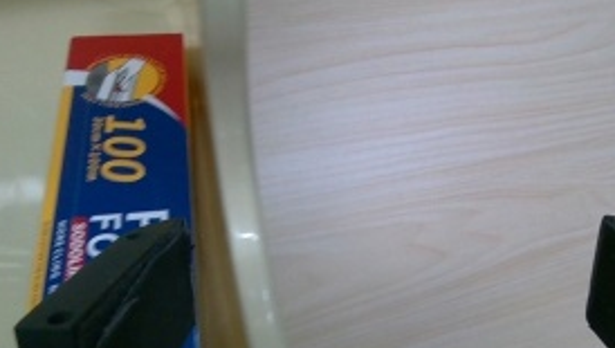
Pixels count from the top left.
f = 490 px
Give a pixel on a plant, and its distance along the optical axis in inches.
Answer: no plant visible
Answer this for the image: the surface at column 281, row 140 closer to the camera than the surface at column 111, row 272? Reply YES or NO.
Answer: NO
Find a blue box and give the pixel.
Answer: column 155, row 189
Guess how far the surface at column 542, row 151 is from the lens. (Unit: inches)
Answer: approximately 12.7 in
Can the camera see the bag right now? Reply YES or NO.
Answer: NO
